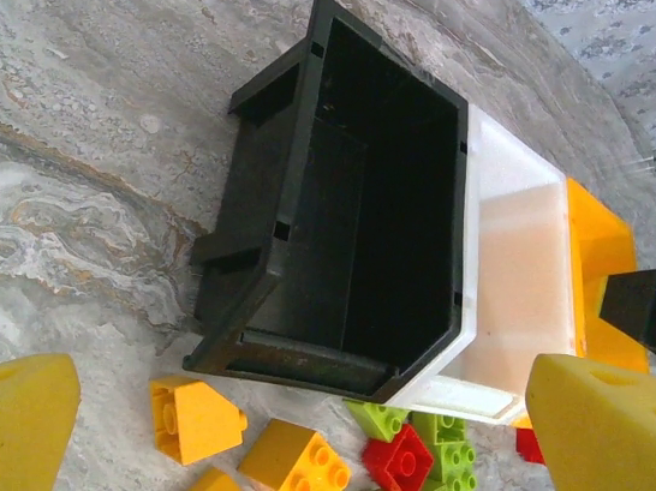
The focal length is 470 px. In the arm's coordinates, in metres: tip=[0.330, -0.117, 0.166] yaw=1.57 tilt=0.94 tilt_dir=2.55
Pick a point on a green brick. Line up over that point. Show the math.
Green brick: at (381, 421)
Where the gripper would land: (96, 359)
Error right in the picture ~ 0.160 m
Error up in the picture ~ -0.037 m
Picture right, in the arm's axes = (cos(yaw), sin(yaw)) = (cos(1.57), sin(1.57)) = (0.001, 1.000)
Picture up, in the arm's axes = (-sin(yaw), cos(yaw)) = (-1.000, 0.001)
Move = error right * picture right + error up * picture up = 0.160 * (0.001, 1.000) + (-0.037) * (-1.000, 0.001) = (0.037, 0.160) m
Target = tip + move = (0.330, -0.117) + (0.037, 0.160) = (0.367, 0.043) m
Length of the move = sqrt(0.037**2 + 0.160**2) = 0.164 m
Lined up before moving (within 0.02 m)? 0.164 >= 0.02, so no
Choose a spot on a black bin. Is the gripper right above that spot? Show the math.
Black bin: at (331, 259)
Where the gripper would land: (96, 359)
Error right in the picture ~ 0.133 m
Error up in the picture ~ 0.058 m
Picture right, in the arm's axes = (cos(yaw), sin(yaw)) = (cos(1.57), sin(1.57)) = (0.001, 1.000)
Picture up, in the arm's axes = (-sin(yaw), cos(yaw)) = (-1.000, 0.001)
Move = error right * picture right + error up * picture up = 0.133 * (0.001, 1.000) + 0.058 * (-1.000, 0.001) = (-0.058, 0.133) m
Target = tip + move = (0.330, -0.117) + (-0.058, 0.133) = (0.272, 0.016) m
Length of the move = sqrt((-0.058)**2 + 0.133**2) = 0.145 m
Lined up (within 0.02 m)? 0.145 >= 0.02, so no
